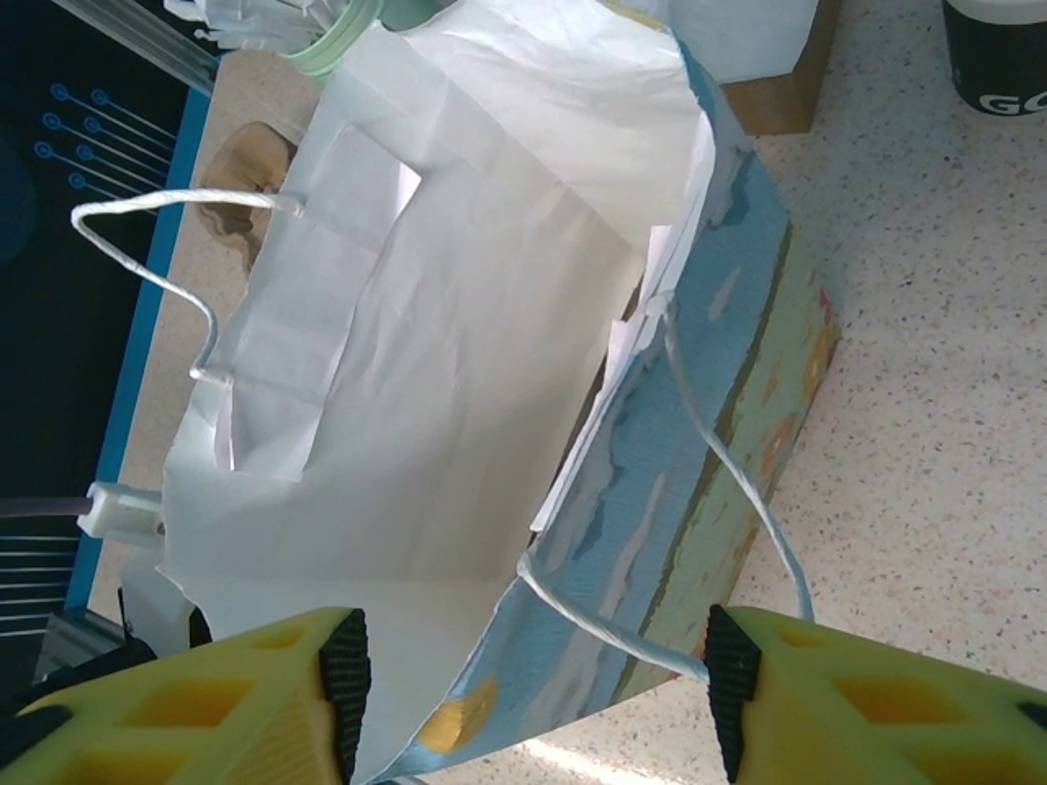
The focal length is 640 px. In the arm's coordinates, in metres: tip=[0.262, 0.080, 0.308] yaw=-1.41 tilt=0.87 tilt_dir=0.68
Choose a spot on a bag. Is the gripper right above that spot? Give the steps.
Bag: pixel (507, 162)
Spot straight below the gripper: (822, 589)
Offset right in the image ≈ -0.081 m
Offset up in the image ≈ 0.182 m
Image right, in the arm's axes = (cos(yaw), sin(yaw)) = (cos(-1.41), sin(-1.41)) = (0.160, -0.987)
Image up, in the arm's axes = (-sin(yaw), cos(yaw)) = (0.987, 0.160)
Move = offset right * image right + offset up * image up = -0.081 * (0.160, -0.987) + 0.182 * (0.987, 0.160) = (0.167, 0.109) m
Goal = tip + move = (0.262, 0.080) + (0.167, 0.109) = (0.429, 0.189) m
Length of the move = sqrt(0.167^2 + 0.109^2) = 0.199 m
Lined up (within 0.02 m)? 0.199 >= 0.02, so no
